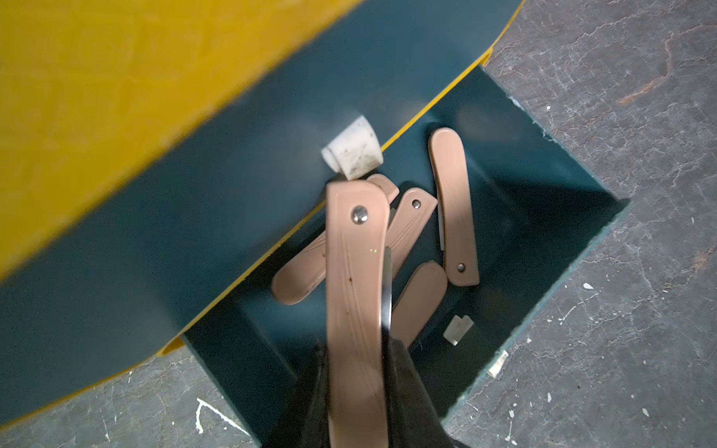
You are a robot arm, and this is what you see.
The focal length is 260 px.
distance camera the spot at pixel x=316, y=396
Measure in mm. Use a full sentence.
The spot at pixel x=316, y=396 appears at a camera distance of 73 mm.

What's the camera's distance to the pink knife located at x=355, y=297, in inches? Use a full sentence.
The depth of the pink knife located at x=355, y=297 is 3.1 in.

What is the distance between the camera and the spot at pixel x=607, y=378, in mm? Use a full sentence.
The spot at pixel x=607, y=378 appears at a camera distance of 240 mm.

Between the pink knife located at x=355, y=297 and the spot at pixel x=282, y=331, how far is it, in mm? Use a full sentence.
As the crow flies, the spot at pixel x=282, y=331 to the pink knife located at x=355, y=297 is 175 mm.

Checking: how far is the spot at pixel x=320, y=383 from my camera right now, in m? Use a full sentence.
From the lens, the spot at pixel x=320, y=383 is about 0.078 m away.

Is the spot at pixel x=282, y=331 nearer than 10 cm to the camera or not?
no

